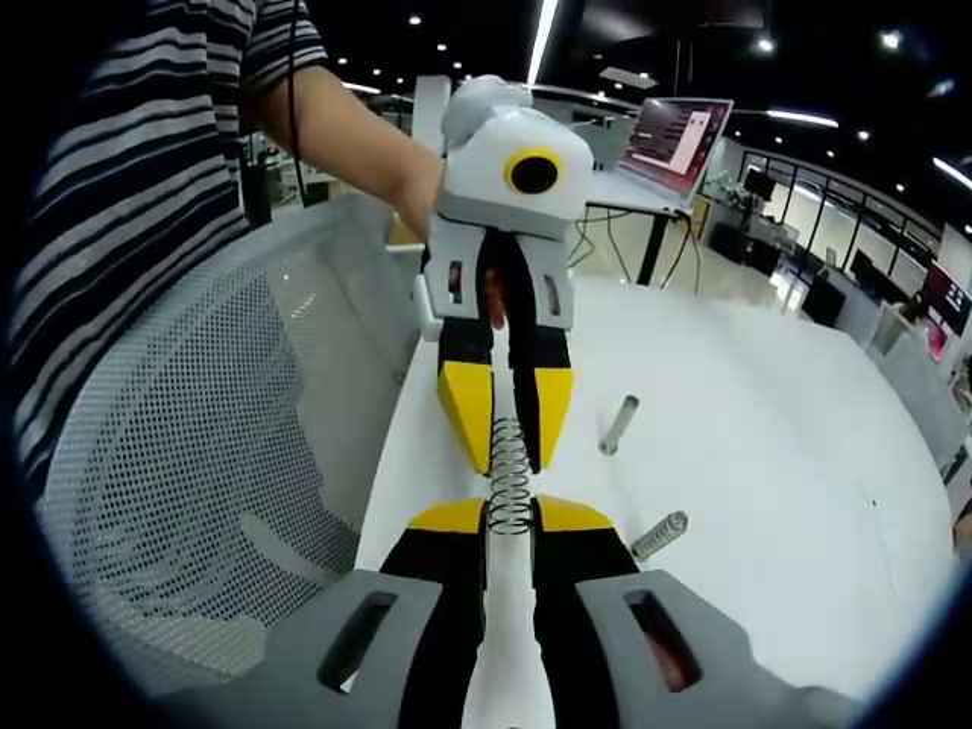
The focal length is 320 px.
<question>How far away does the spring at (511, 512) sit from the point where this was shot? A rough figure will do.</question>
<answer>The camera is 0.12 meters from the spring at (511, 512).</answer>
